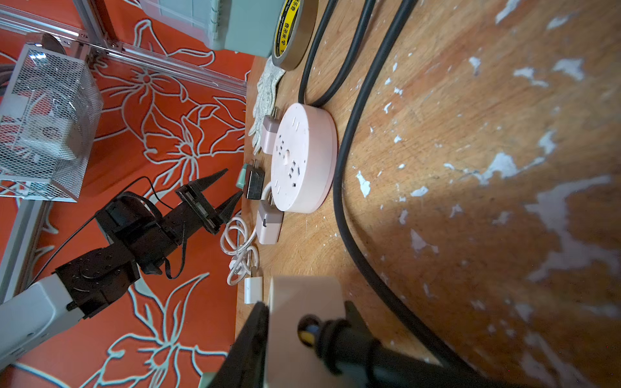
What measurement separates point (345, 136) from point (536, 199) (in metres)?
0.116

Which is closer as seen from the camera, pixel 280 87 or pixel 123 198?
pixel 280 87

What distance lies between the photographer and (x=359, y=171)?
0.160 metres

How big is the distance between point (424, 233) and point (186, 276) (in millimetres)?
601

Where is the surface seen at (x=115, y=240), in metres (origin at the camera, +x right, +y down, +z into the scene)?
(-0.297, 0.076, 0.344)

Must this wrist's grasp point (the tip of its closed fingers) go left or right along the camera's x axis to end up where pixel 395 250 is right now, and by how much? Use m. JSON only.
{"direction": "right", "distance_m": 0.052}

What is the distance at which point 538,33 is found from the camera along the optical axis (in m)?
0.077

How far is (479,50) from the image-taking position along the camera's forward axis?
0.310 feet

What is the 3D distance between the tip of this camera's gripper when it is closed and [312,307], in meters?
0.017

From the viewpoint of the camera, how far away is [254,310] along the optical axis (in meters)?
0.086

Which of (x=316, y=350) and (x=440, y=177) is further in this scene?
(x=440, y=177)

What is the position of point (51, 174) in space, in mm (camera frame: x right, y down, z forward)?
(-461, -25, 397)

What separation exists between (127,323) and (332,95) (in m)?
0.619

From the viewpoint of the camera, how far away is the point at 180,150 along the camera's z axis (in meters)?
0.630

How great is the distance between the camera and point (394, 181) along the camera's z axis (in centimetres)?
13.0

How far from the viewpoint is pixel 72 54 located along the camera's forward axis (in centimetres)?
55.1

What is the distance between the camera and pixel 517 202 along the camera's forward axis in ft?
0.257

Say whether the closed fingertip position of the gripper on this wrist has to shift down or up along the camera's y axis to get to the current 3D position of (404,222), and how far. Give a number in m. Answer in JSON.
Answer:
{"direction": "up", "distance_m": 0.033}

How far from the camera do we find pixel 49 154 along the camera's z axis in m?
0.393

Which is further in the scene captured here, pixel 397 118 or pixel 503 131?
pixel 397 118

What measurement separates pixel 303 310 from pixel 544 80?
113 mm

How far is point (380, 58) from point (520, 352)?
0.154m

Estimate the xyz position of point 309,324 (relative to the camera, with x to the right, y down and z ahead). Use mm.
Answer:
(2, 44, 76)

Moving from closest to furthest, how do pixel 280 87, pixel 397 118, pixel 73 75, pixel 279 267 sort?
pixel 397 118, pixel 279 267, pixel 280 87, pixel 73 75

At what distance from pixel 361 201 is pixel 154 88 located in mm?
745

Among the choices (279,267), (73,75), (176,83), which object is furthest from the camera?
(176,83)

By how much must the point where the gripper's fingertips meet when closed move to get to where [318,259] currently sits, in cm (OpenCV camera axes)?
(1.3, 1.0, 10.5)
